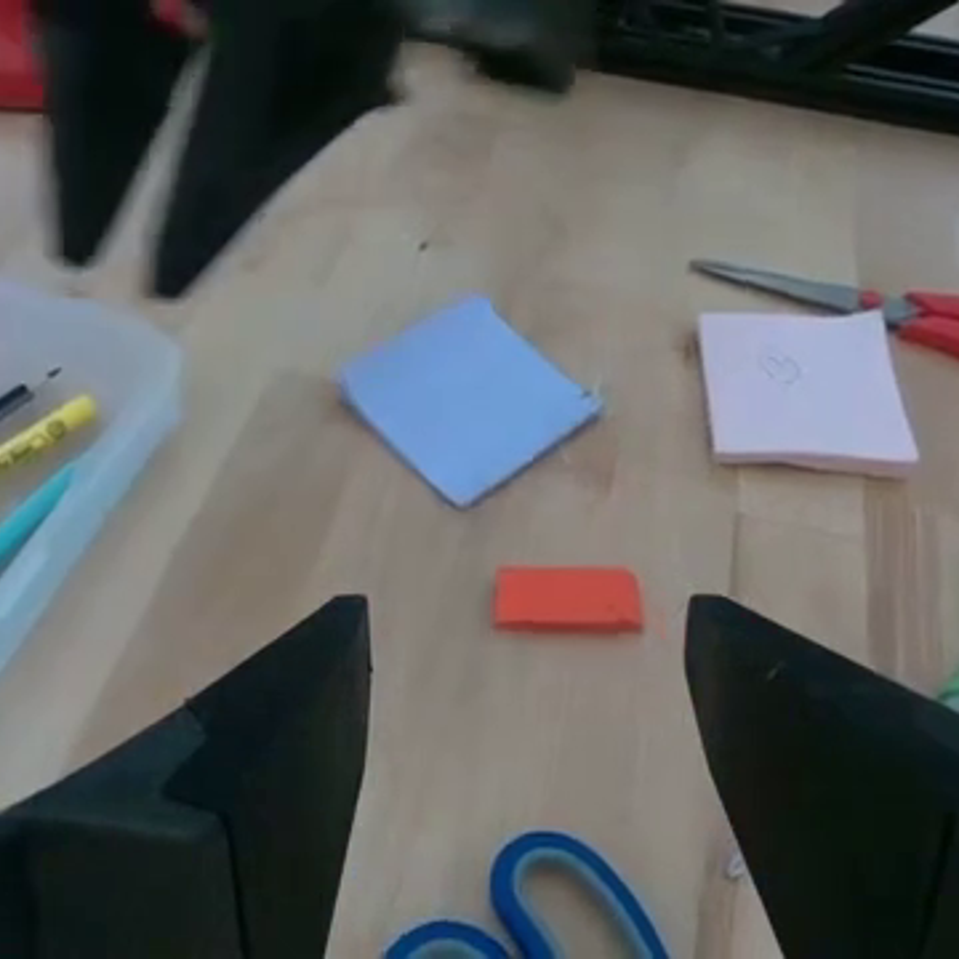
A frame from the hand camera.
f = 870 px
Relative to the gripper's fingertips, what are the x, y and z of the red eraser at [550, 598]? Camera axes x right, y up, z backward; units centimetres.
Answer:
(2.2, -1.7, -17.5)
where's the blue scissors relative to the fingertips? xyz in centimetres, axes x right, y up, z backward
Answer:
(2.6, -8.3, -12.4)
